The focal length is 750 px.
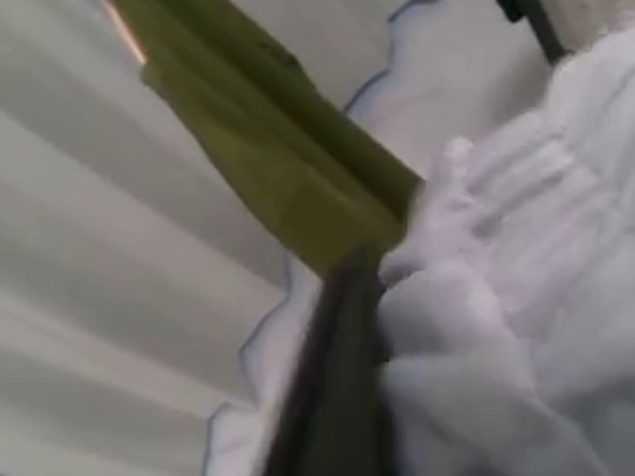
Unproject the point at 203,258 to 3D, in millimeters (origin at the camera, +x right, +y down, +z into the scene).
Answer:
(-210, 40, 1381)

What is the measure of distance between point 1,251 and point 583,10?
86.9 centimetres

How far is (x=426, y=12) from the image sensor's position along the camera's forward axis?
5.877ft

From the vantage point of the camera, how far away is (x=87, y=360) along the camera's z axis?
4.058 ft

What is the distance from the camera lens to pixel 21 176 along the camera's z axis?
111.1 cm

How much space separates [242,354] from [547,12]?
884mm

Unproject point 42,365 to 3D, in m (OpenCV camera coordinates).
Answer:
(-0.435, 0.203, 1.171)

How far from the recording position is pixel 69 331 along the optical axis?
120.0 centimetres

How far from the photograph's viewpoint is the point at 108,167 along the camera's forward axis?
48.17 inches

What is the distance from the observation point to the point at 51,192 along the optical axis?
1.142 metres

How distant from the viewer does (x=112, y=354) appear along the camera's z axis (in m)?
1.277

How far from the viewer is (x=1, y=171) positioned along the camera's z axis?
3.564 feet

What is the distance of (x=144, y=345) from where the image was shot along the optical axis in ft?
4.293

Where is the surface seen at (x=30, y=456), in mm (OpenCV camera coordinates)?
(-467, 357, 1195)
